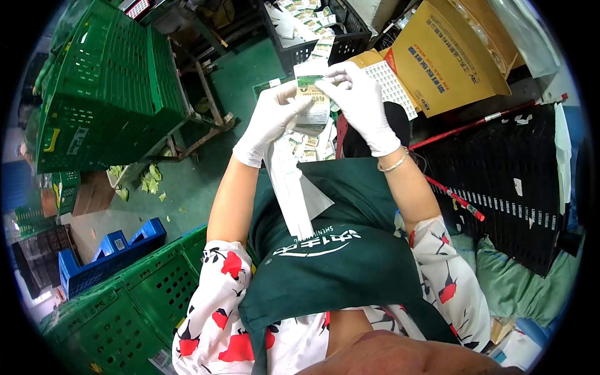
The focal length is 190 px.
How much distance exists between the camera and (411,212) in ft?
1.050

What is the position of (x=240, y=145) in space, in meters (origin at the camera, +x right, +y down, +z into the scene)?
(-0.090, -0.066, 0.298)

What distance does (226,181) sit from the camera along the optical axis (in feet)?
1.045

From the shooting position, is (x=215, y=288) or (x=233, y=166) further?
(x=233, y=166)

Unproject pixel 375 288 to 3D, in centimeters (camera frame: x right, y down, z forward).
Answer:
(9.5, 12.4, 19.4)

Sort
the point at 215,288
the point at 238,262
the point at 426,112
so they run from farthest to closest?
the point at 426,112 > the point at 238,262 > the point at 215,288

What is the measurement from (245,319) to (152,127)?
67.4cm

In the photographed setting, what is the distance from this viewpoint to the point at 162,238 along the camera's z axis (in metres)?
1.227

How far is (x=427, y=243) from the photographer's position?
0.254 metres

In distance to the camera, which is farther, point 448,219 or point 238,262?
point 448,219

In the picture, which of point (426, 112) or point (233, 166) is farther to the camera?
point (426, 112)

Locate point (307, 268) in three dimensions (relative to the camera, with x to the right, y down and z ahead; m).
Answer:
(0.014, 0.108, 0.238)

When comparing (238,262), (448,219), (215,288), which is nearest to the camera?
(215,288)

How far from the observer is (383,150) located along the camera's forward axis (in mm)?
266

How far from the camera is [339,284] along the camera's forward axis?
0.205m

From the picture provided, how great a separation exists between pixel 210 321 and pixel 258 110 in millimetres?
305

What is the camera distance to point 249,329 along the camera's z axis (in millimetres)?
175

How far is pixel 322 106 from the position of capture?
303 millimetres

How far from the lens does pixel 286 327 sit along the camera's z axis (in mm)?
180

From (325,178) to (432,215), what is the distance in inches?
11.12

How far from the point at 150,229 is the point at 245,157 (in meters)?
1.475

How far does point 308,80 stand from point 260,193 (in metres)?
0.334

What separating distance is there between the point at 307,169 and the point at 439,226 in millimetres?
354
